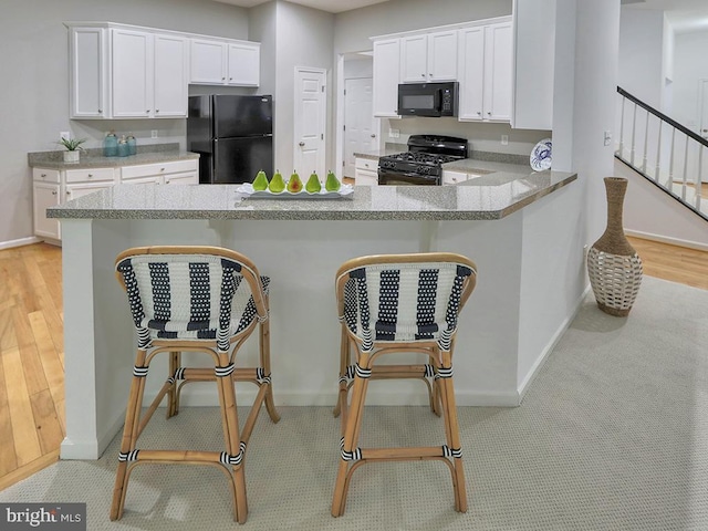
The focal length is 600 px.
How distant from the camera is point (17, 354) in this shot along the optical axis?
327 centimetres

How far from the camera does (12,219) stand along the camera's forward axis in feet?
19.4

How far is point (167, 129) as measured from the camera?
708 centimetres

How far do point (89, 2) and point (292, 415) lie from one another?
17.9 ft

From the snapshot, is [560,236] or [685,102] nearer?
[560,236]

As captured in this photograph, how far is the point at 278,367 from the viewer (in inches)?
106

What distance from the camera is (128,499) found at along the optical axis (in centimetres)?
202

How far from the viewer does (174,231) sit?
254 centimetres

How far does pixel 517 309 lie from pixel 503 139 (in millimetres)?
3797

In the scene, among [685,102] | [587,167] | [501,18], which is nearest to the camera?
[587,167]

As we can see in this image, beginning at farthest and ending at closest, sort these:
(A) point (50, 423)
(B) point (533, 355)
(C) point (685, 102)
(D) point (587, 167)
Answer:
1. (C) point (685, 102)
2. (D) point (587, 167)
3. (B) point (533, 355)
4. (A) point (50, 423)

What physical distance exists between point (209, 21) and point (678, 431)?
6749 mm

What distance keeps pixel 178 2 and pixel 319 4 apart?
169 cm

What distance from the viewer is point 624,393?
2.90 m

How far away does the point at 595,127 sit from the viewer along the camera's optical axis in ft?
13.1

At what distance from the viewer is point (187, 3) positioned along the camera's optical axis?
22.9 ft

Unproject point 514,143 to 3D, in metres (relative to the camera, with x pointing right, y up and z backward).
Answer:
(1.62, 1.23, -6.02)

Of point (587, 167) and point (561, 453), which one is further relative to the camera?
point (587, 167)

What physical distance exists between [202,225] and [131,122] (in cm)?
476

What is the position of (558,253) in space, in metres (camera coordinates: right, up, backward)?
(1.18, 0.07, -3.46)

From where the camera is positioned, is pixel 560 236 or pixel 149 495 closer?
pixel 149 495

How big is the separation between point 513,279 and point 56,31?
215 inches

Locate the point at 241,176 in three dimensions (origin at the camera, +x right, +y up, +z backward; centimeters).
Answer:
(-132, 105, -704)
